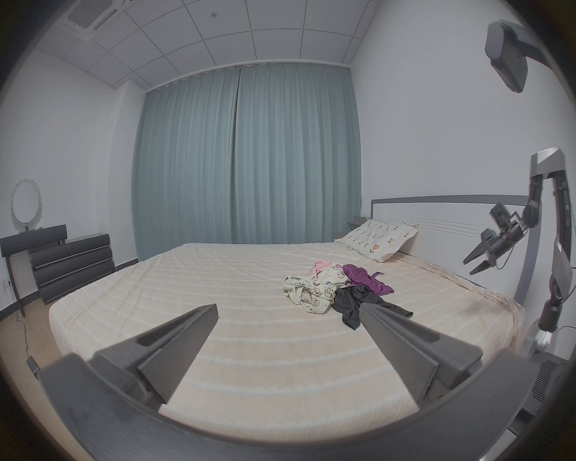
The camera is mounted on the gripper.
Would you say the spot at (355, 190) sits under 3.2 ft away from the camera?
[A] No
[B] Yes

[A]

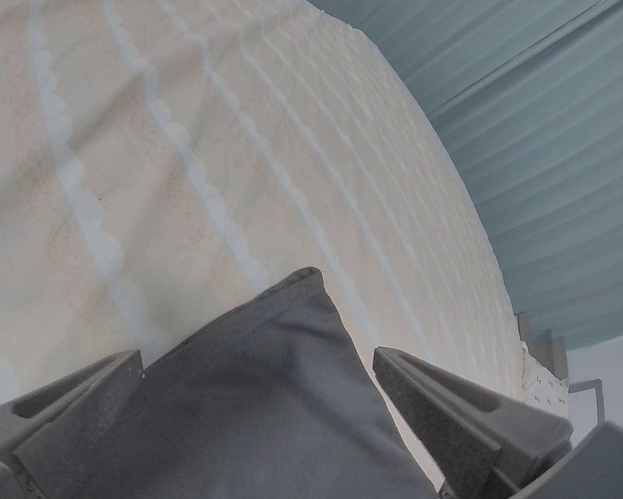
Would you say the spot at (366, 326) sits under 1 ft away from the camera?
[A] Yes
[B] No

[A]

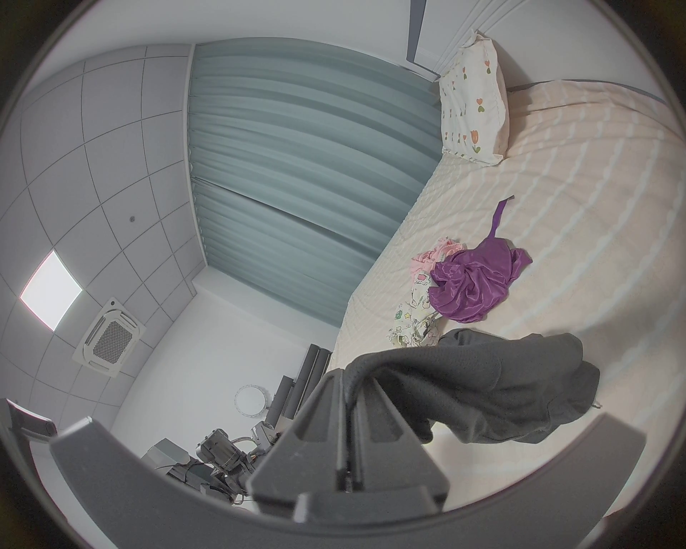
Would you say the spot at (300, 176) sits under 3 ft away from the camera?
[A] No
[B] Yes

[A]

